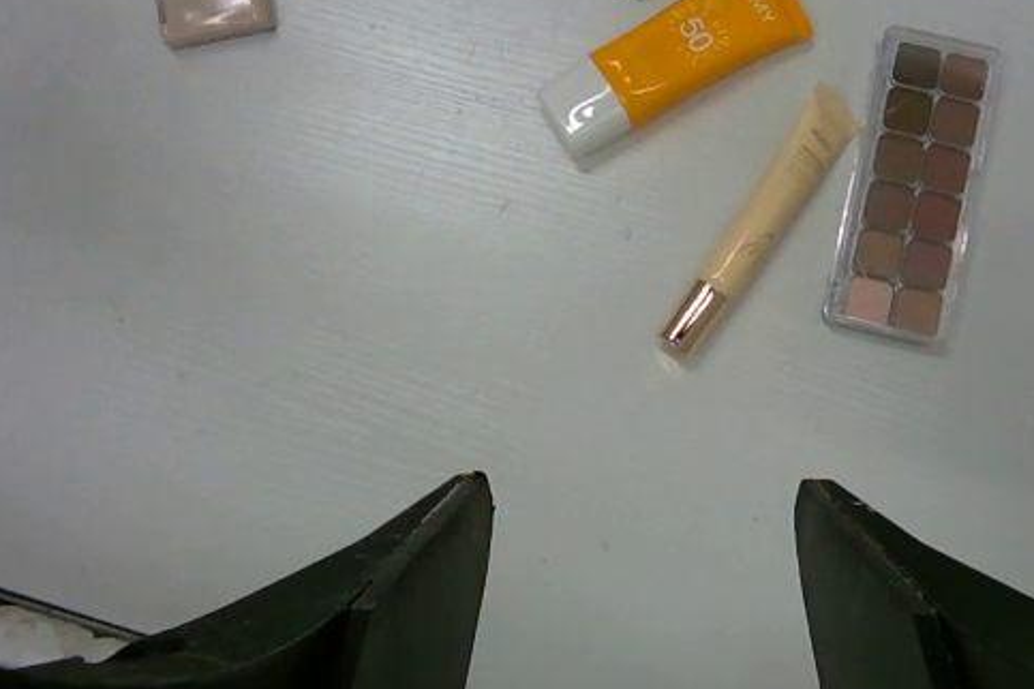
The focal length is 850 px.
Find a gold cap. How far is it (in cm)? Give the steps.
Pixel: (694, 317)
Edge pixels: (670, 349), (716, 288)
Span in the image = √((716 − 670)² + (349 − 288)²) = 76 px
Physical span ≈ 3.1 cm
Depth = focal length × physical span ÷ span in the image = 850 × 3.1 ÷ 76 = 34.7 cm
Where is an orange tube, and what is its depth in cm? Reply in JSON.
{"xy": [679, 48], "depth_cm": 34.2}
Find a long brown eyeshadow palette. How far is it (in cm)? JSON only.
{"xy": [917, 185], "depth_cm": 35.3}
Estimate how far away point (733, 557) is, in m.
0.348
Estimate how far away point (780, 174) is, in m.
0.342
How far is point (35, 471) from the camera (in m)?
0.348
